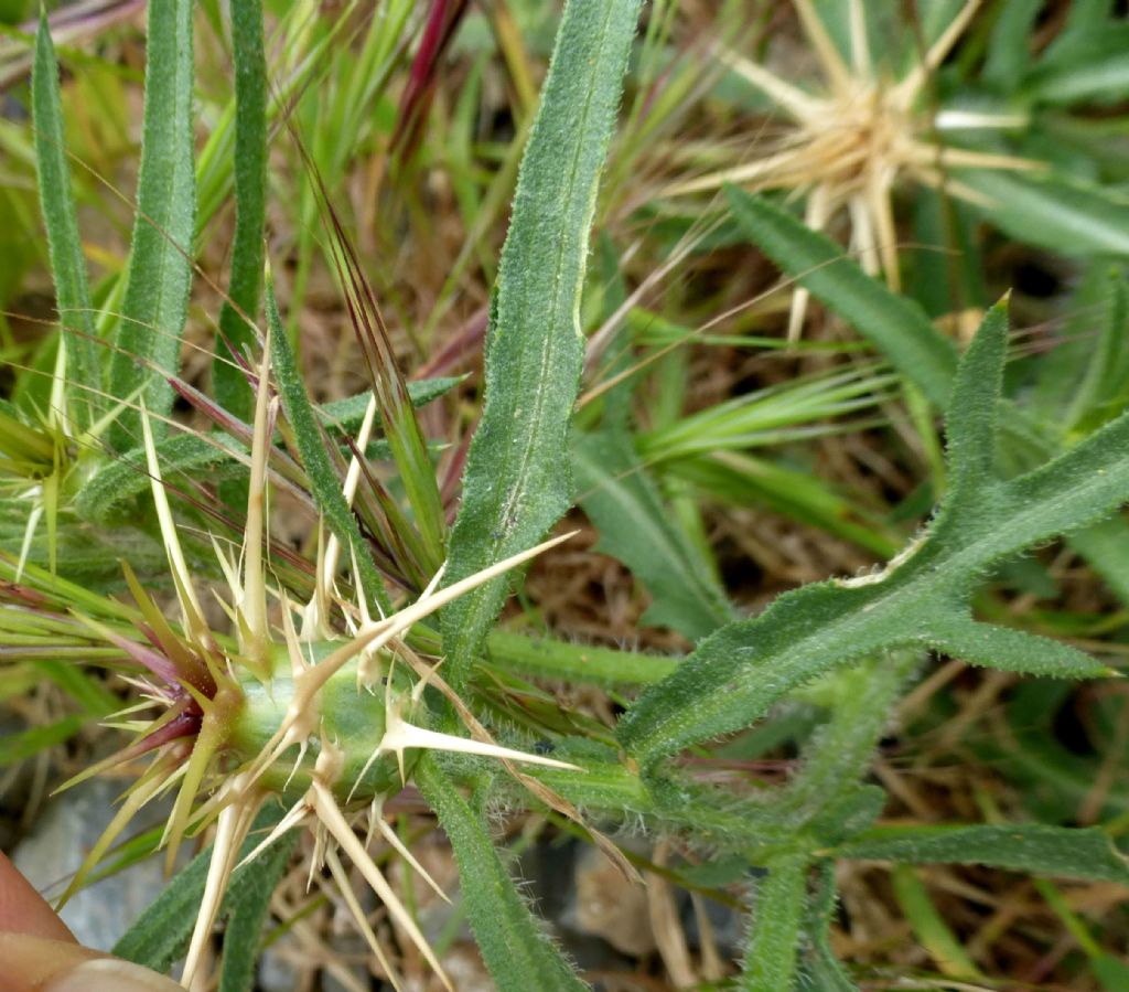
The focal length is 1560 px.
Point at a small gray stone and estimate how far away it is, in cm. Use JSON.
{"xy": [74, 846], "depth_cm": 15.0}
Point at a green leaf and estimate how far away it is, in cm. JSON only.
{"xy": [62, 228], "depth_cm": 10.4}
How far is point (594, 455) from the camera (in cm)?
12.5
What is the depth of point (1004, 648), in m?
0.09
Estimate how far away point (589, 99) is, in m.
0.09
